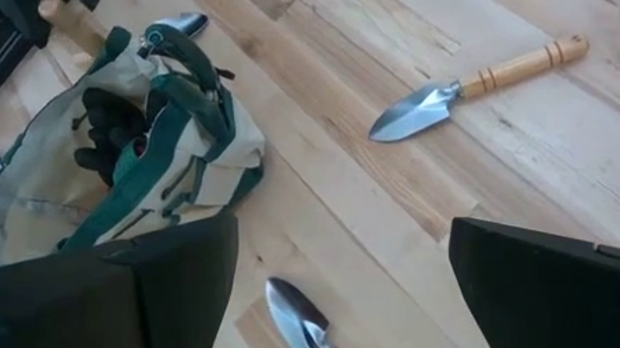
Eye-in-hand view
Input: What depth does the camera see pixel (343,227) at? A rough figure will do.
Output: 38 cm
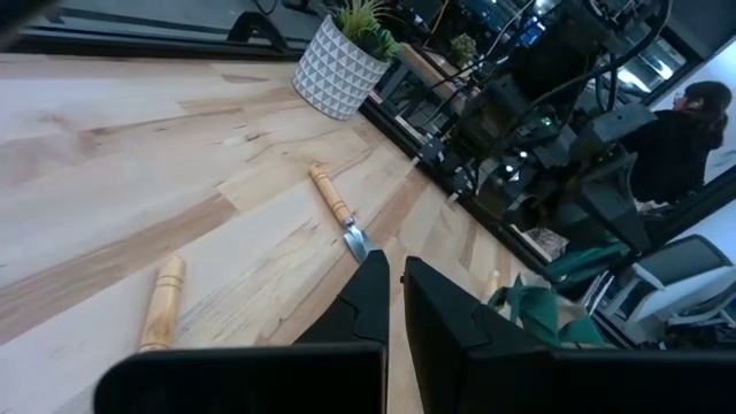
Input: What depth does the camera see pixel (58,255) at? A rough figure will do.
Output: 23 cm
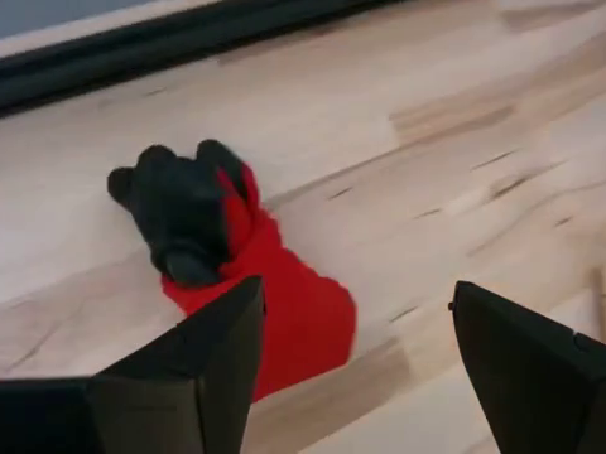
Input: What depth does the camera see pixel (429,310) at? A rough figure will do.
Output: 24 cm
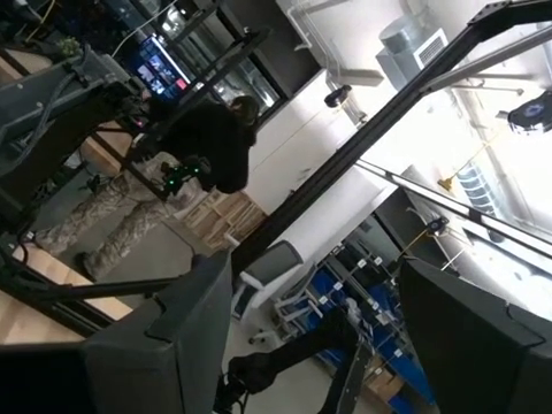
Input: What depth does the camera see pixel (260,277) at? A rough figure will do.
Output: 277 cm
